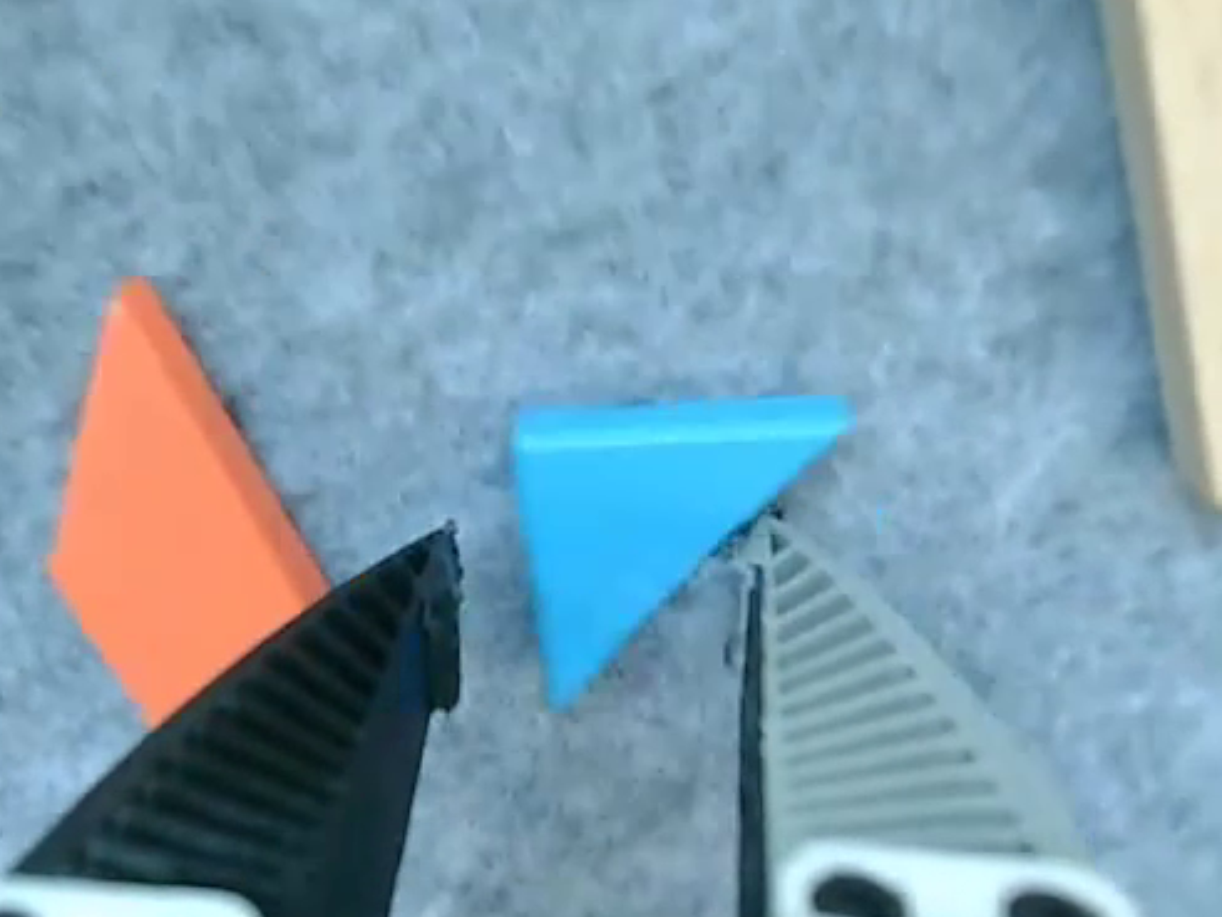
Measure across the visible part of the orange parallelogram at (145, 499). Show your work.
Real size ≈ 2.5 cm
Endpoints: (50, 556), (244, 441)
Apparent size = √((244 − 50)² + (556 − 441)²) = 226 px
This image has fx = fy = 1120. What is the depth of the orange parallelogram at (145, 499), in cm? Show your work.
Depth = focal length × real size ÷ apparent size = 1120 × 2.5 ÷ 226 = 12.4 cm
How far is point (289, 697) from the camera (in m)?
0.10
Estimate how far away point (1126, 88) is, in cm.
10.2
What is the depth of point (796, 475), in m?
0.12
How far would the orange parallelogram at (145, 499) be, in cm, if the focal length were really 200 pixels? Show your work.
Depth = focal length × real size ÷ apparent size = 200 × 2.5 ÷ 226 = 2.2 cm
